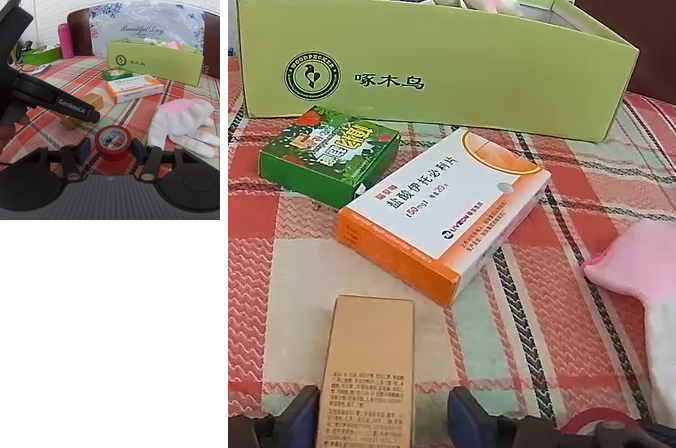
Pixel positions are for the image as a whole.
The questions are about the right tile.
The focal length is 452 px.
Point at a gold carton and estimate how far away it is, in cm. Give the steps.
Position in the image: (372, 361)
Opposite edges: (320, 396), (414, 405)
Size in the image = sqrt((414 - 320)^2 + (405 - 396)^2) = 94 px
Physical size: about 2.9 cm
Depth = focal length * physical size / size in the image = 452 * 2.9 / 94 = 13.9 cm
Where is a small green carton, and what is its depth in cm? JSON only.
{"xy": [330, 149], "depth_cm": 24.0}
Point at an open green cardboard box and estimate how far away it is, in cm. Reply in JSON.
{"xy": [435, 77], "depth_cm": 27.4}
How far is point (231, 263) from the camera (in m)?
0.21
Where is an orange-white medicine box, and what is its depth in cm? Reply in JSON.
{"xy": [447, 211], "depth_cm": 21.5}
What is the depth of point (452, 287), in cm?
19.1
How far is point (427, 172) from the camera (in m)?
0.23
